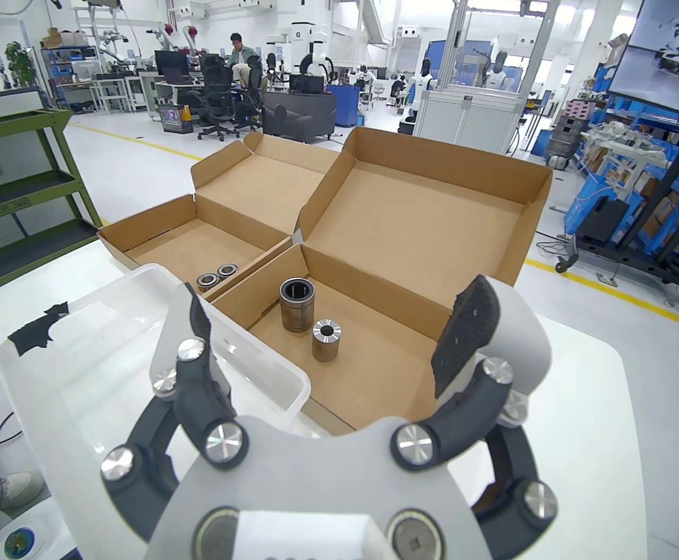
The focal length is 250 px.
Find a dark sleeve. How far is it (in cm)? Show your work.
Pixel: (298, 306)
Edge pixels: (297, 278), (297, 333)
Size in pixels = 333 − 278 = 55 px
Actual size ≈ 8.5 cm
Depth = focal length × actual size / size in pixels = 250 × 8.5 / 55 = 38.6 cm
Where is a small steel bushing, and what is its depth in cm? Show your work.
Pixel: (327, 340)
Edge pixels: (326, 318), (326, 362)
Size in pixels = 362 − 318 = 44 px
Actual size ≈ 6.3 cm
Depth = focal length × actual size / size in pixels = 250 × 6.3 / 44 = 35.8 cm
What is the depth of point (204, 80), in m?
3.022
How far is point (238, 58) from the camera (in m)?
3.195
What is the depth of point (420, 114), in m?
2.503
